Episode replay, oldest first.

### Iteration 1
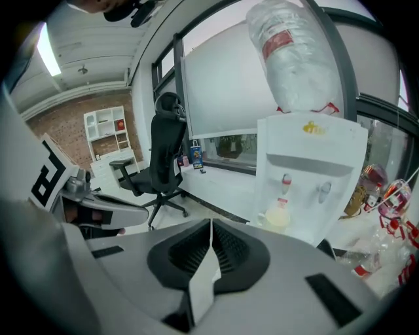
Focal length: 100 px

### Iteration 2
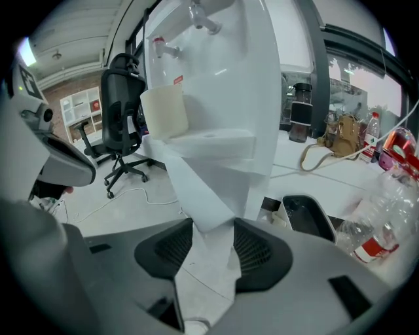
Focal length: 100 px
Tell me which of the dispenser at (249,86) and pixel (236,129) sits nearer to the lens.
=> dispenser at (249,86)
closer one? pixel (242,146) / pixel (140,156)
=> pixel (242,146)
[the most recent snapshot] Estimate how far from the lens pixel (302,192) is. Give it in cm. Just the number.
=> 35.2
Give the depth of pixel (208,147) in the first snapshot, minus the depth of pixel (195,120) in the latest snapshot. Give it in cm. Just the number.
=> 117.7
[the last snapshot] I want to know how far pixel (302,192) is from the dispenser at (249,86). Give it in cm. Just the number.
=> 49.0
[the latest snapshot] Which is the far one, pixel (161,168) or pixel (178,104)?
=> pixel (161,168)
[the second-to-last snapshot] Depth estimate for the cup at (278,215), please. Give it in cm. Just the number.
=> 27.7
